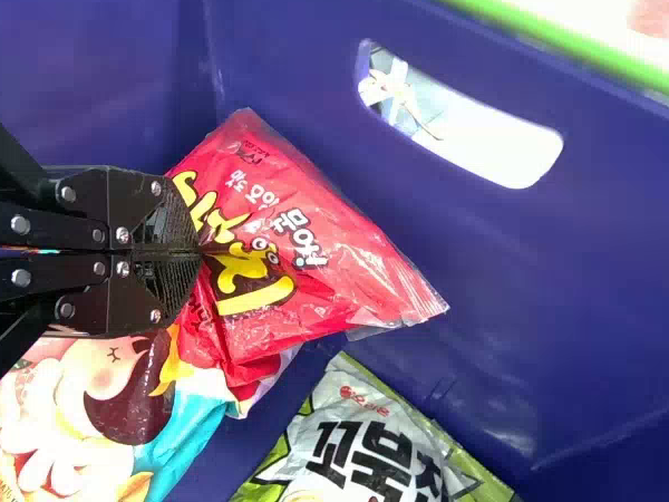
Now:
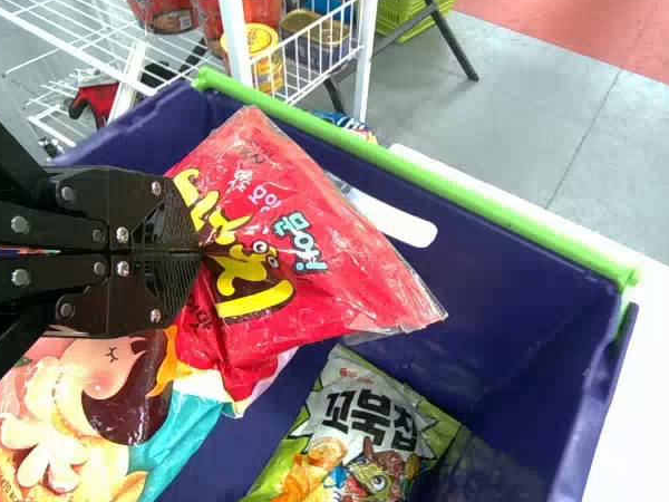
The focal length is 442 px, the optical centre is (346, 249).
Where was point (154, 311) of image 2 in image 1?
on the gripper
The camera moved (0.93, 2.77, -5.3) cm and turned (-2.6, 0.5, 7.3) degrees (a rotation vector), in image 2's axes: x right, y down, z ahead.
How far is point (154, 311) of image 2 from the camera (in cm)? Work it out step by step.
Same point in image 1: it moves with the camera, so can't triangulate
Estimated depth ≈ 15.8 cm
